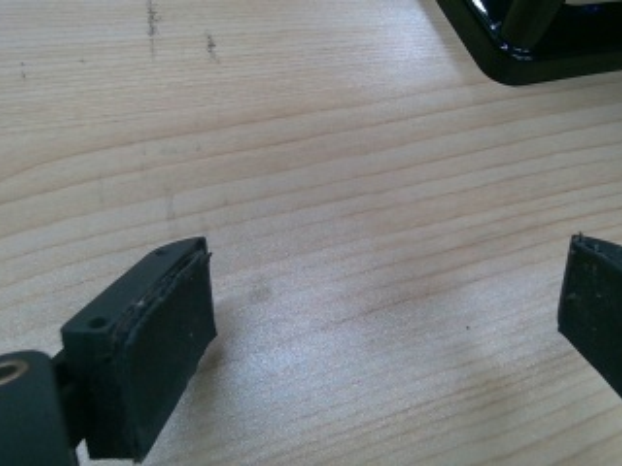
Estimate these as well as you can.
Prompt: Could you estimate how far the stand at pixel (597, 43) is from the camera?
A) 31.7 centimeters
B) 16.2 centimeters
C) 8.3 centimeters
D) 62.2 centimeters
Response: B

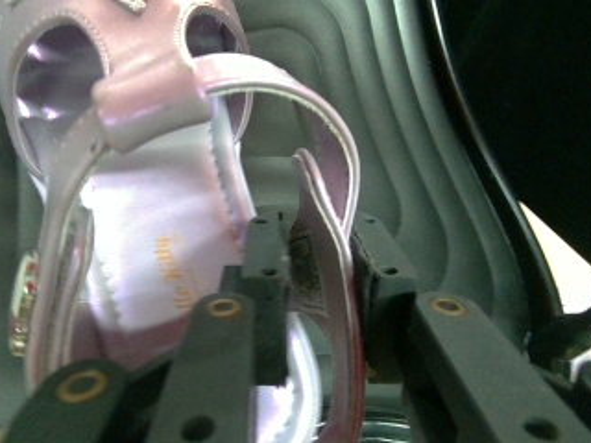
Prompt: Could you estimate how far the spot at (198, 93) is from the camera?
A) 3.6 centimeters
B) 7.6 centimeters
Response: B

